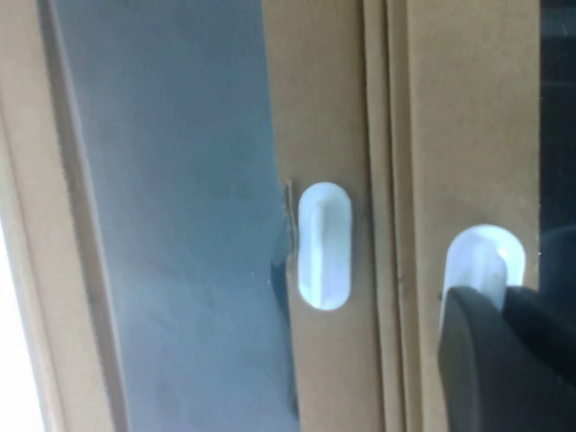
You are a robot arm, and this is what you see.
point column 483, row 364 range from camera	7.7 cm
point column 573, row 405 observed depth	6.3 cm
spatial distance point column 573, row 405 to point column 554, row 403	0.2 cm
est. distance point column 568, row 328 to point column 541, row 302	1.3 cm
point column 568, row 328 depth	9.0 cm
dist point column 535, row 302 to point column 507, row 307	0.5 cm
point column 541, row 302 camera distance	10.3 cm
